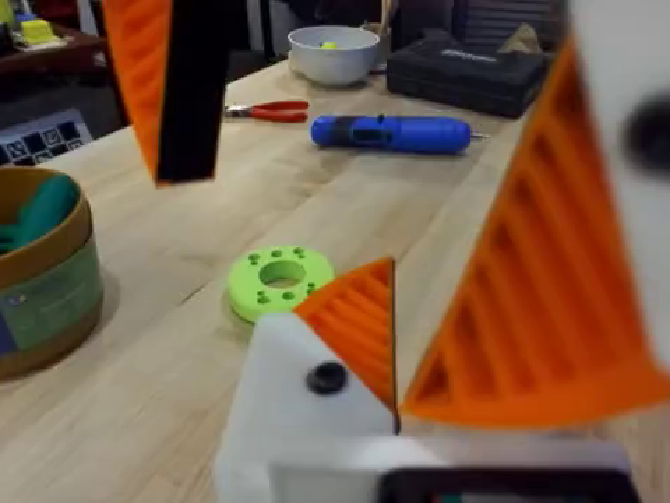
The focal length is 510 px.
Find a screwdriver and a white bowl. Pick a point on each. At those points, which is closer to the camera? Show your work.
Screwdriver: at (425, 134), depth: about 64.0 cm
White bowl: at (334, 67), depth: about 81.5 cm
Compare the depths: 64.0 < 81.5
Closer: screwdriver
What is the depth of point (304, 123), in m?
0.733
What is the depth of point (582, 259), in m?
0.086
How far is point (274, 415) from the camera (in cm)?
10.0
